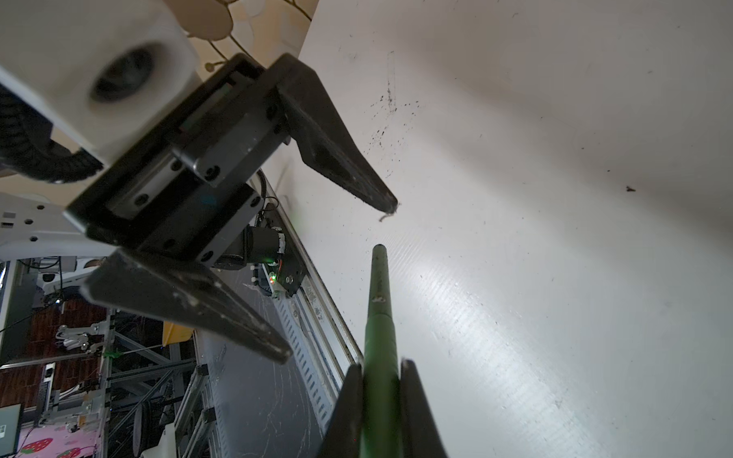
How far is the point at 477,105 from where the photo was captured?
274 millimetres

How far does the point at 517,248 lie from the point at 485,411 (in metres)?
0.140

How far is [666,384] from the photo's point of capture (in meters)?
0.165

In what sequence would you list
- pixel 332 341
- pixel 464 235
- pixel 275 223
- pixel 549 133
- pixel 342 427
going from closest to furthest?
pixel 342 427 → pixel 549 133 → pixel 464 235 → pixel 332 341 → pixel 275 223

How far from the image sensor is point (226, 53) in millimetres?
579

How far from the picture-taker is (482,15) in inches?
11.00

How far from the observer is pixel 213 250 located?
0.166m

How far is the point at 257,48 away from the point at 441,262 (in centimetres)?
60.2

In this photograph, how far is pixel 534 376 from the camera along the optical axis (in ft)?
0.715

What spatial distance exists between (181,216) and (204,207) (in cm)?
1.2

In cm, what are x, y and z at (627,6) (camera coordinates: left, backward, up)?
(-19.8, -19.4, 15.8)

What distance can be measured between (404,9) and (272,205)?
398 mm

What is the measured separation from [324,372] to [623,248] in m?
0.376

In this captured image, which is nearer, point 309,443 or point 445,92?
point 445,92

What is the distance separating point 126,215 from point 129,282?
34 millimetres

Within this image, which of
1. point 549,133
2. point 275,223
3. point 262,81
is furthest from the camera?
point 275,223

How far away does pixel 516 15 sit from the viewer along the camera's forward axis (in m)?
0.254

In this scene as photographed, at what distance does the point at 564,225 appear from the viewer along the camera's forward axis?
211mm

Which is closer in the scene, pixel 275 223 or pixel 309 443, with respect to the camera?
pixel 309 443

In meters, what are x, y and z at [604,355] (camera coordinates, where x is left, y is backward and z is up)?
(-0.170, -0.188, -0.085)

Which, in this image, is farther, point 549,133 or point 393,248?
point 393,248

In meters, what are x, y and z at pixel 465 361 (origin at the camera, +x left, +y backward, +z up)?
(-0.096, -0.261, -0.119)

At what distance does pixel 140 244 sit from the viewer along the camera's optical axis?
13.5 cm
